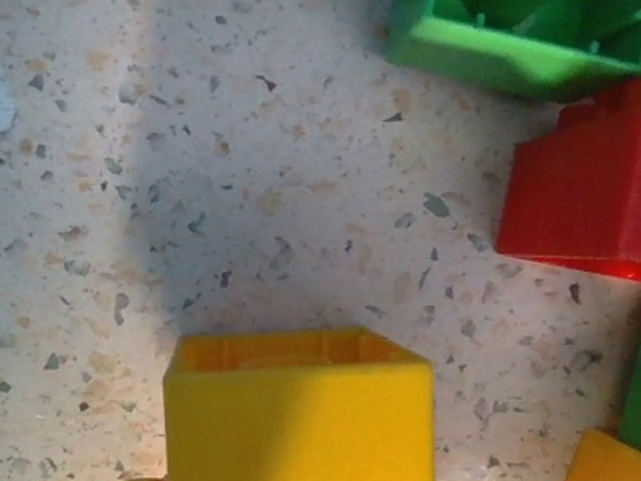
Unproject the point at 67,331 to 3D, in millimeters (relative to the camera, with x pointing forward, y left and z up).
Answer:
(96, 40, -14)

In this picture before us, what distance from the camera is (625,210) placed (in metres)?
0.079

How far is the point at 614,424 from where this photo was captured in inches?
4.40

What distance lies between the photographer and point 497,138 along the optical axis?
0.108 m

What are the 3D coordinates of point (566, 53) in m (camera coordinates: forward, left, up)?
(0.085, -0.032, 0.024)

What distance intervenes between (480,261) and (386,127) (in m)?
0.028

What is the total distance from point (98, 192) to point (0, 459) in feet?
0.149

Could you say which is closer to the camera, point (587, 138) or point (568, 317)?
point (587, 138)

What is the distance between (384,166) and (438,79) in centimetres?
1.7

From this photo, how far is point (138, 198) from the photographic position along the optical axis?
0.322 ft

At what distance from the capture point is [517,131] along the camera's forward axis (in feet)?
0.357

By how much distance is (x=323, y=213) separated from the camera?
4.06 inches

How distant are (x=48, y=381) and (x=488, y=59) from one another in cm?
8.3

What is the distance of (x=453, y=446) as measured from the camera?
10.7 cm

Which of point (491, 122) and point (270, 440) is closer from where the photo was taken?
point (270, 440)

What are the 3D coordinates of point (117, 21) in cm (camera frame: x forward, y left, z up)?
(9.8, 3.2, 3.4)

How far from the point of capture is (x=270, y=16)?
10.2 centimetres

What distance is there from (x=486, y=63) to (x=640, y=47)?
2.0 centimetres

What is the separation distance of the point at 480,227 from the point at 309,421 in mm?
52

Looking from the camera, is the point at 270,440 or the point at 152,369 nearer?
the point at 270,440

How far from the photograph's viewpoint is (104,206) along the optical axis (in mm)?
97
